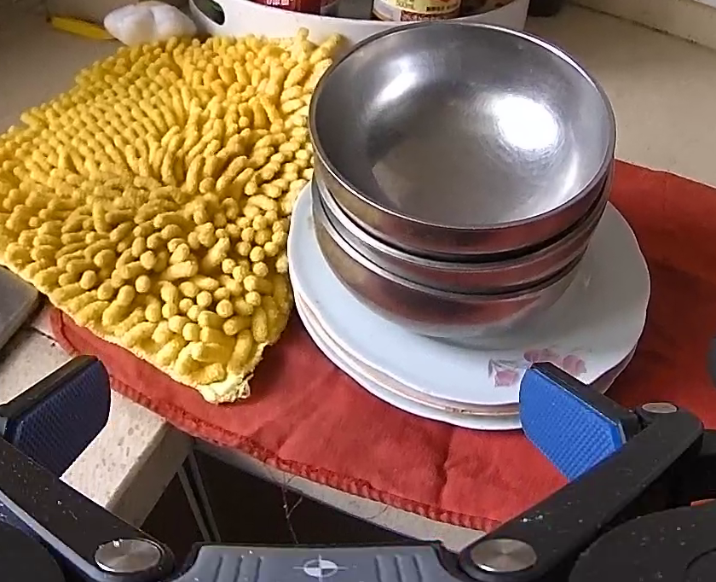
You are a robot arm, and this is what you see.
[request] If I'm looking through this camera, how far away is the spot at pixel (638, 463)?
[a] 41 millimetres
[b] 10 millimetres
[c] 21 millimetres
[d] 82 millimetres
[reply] [d] 82 millimetres
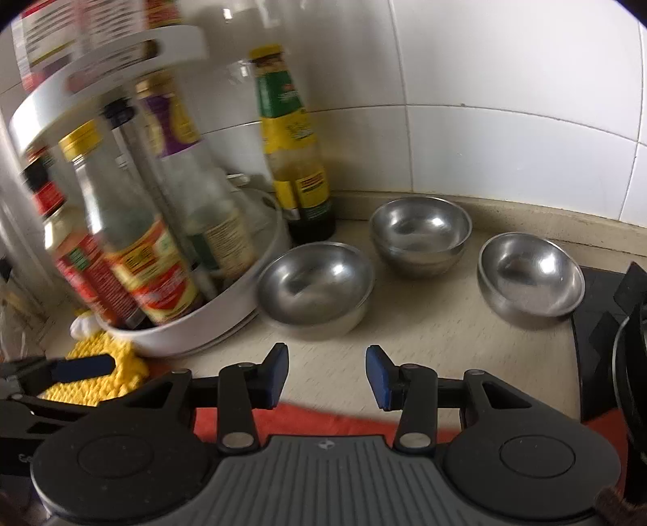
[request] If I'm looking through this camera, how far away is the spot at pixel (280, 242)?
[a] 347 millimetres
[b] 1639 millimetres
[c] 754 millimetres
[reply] [a] 347 millimetres
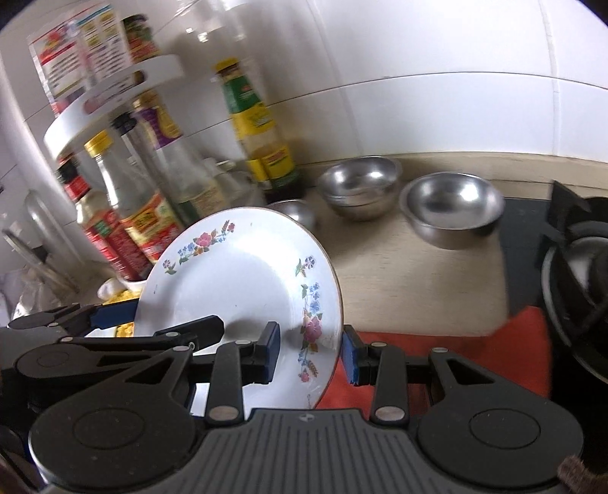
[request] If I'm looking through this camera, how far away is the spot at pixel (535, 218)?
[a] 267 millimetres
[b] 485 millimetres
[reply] [a] 267 millimetres
